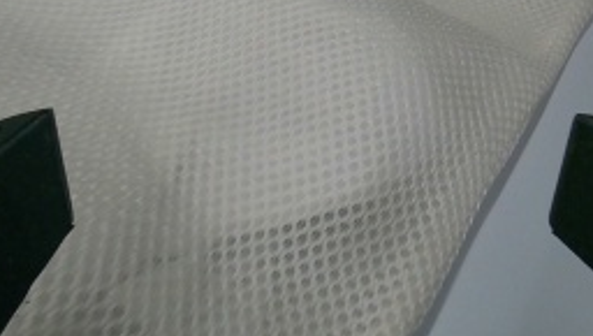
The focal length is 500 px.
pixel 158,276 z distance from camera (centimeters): 13.4
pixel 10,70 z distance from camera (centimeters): 16.4
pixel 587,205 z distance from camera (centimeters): 8.7
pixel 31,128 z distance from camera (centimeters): 8.2
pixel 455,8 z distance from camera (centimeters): 22.9
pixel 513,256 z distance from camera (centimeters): 16.6
